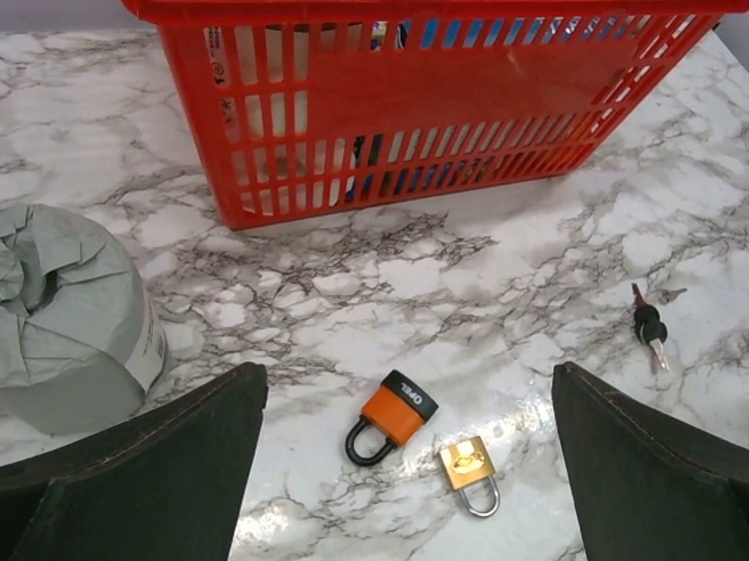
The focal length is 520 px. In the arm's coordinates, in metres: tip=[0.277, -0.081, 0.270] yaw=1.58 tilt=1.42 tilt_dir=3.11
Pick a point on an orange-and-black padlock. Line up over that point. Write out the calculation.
Orange-and-black padlock: pixel (401, 408)
Going straight down, the gripper lands at: (336, 519)
Offset right in the picture ≈ 0.039 m
Offset up in the picture ≈ 0.075 m
Picture right, in the arm's axes = (cos(yaw), sin(yaw)) = (cos(1.58), sin(1.58)) = (-0.009, 1.000)
Picture up, in the arm's axes = (-sin(yaw), cos(yaw)) = (-1.000, -0.009)
Move = offset right · picture right + offset up · picture up = 0.039 · (-0.009, 1.000) + 0.075 · (-1.000, -0.009) = (-0.075, 0.038) m
Target = tip + move = (0.277, -0.081) + (-0.075, 0.038) = (0.202, -0.043) m
Length of the move = √((-0.075)² + 0.038²) = 0.084 m
Lined up already (within 0.02 m)? 0.084 ≥ 0.02, so no
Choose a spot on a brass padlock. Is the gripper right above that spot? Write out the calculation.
Brass padlock: pixel (468, 465)
Going straight down, the gripper lands at: (336, 519)
Offset right in the picture ≈ 0.094 m
Offset up in the picture ≈ 0.039 m
Picture right, in the arm's axes = (cos(yaw), sin(yaw)) = (cos(1.58), sin(1.58)) = (-0.009, 1.000)
Picture up, in the arm's axes = (-sin(yaw), cos(yaw)) = (-1.000, -0.009)
Move = offset right · picture right + offset up · picture up = 0.094 · (-0.009, 1.000) + 0.039 · (-1.000, -0.009) = (-0.040, 0.094) m
Target = tip + move = (0.277, -0.081) + (-0.040, 0.094) = (0.237, 0.013) m
Length of the move = √((-0.040)² + 0.094²) = 0.102 m
Lined up (within 0.02 m)? 0.102 ≥ 0.02, so no
